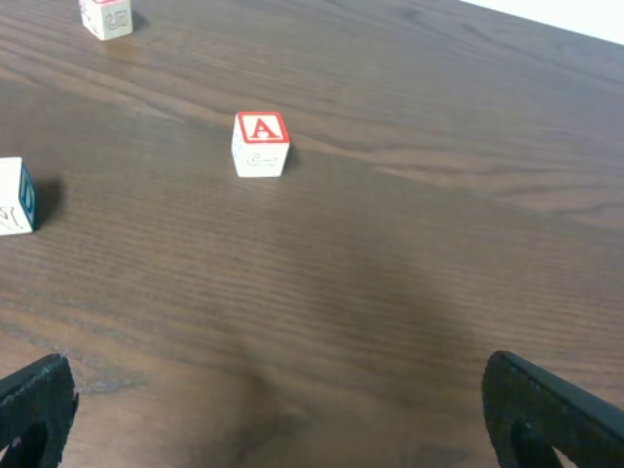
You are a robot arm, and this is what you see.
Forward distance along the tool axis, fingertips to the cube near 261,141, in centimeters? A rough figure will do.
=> Along the gripper's pointing direction, the cube near 261,141 lies ahead of the fingertips by 18 cm.
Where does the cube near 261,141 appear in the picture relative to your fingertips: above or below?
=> In the picture, the cube near 261,141 is above the fingertips.
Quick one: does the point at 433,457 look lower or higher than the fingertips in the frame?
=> In the frame, the point at 433,457 appears lower than the fingertips.
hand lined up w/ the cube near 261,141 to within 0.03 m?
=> yes
